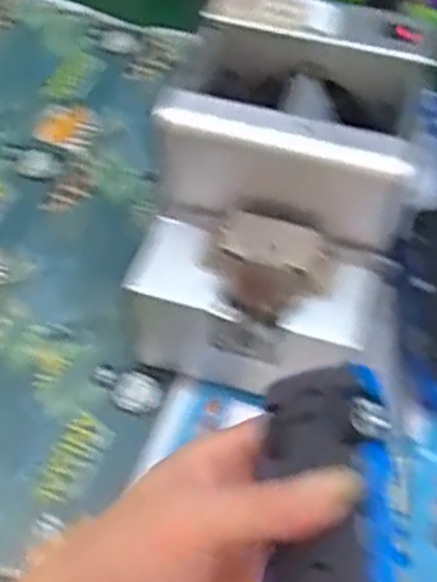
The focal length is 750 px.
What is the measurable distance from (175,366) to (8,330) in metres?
0.109

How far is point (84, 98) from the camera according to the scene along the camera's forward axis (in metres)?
0.596

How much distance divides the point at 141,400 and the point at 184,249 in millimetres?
99

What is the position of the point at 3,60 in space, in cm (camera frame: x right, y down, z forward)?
(-17.4, -18.4, 61.7)

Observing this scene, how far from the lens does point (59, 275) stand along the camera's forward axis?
1.613 ft

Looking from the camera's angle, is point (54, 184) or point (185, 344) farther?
point (54, 184)

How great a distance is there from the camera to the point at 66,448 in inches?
16.59

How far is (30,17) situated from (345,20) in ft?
1.112

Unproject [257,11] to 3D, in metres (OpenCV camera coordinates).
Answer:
(0.021, -0.153, 0.424)

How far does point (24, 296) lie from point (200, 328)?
119 mm

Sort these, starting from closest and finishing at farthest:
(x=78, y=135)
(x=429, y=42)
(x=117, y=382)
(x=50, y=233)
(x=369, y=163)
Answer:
(x=369, y=163)
(x=429, y=42)
(x=117, y=382)
(x=50, y=233)
(x=78, y=135)

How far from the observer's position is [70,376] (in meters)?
0.448

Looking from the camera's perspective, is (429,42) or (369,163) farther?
(429,42)

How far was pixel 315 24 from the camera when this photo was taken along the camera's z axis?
1.356 ft

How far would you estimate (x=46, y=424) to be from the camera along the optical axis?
0.432 meters

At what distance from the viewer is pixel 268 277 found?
0.388 metres

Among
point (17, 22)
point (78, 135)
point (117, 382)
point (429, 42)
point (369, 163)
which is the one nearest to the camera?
point (369, 163)

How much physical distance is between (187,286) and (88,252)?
0.431ft

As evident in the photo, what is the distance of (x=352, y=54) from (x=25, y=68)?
31.2 centimetres

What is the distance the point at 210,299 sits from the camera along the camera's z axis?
389 mm

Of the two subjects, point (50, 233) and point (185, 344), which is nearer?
point (185, 344)

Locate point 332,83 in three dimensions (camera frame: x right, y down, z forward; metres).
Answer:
(0.062, -0.113, 0.418)

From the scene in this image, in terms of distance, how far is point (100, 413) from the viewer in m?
0.436
